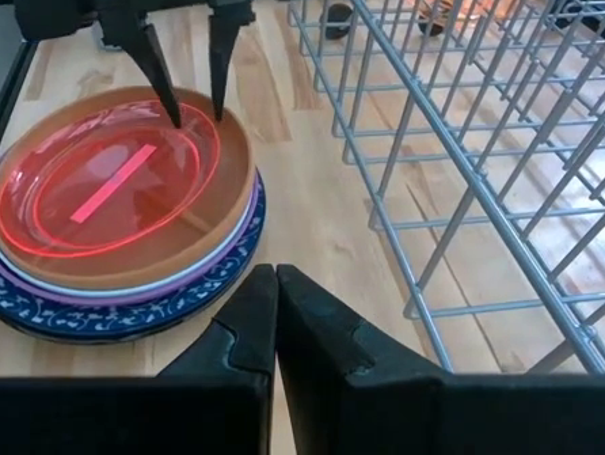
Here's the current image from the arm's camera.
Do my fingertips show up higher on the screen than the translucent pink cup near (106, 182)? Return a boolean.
False.
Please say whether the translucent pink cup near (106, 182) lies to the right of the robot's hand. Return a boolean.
false
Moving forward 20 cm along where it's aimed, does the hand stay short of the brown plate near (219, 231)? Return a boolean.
false
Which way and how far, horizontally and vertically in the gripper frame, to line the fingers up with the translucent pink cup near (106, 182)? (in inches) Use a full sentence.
The sideways and vertical offset from the gripper's axis to the translucent pink cup near (106, 182) is 4.3 in to the left and 1.5 in down.
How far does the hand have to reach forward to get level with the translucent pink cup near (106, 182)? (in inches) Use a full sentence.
The translucent pink cup near (106, 182) lies ahead of the gripper tips, along the gripper axis, by 8.1 in.
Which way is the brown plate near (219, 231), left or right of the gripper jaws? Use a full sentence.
To line up with the brown plate near (219, 231), the gripper must shift left.
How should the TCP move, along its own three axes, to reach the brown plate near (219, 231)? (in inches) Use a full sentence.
In the end effector's frame, the offset from the fingertips to the brown plate near (219, 231) is 1.1 in to the left, 2.1 in down and 6.0 in forward.
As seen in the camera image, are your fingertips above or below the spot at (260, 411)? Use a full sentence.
The fingertips appear above the spot at (260, 411) in the camera image.
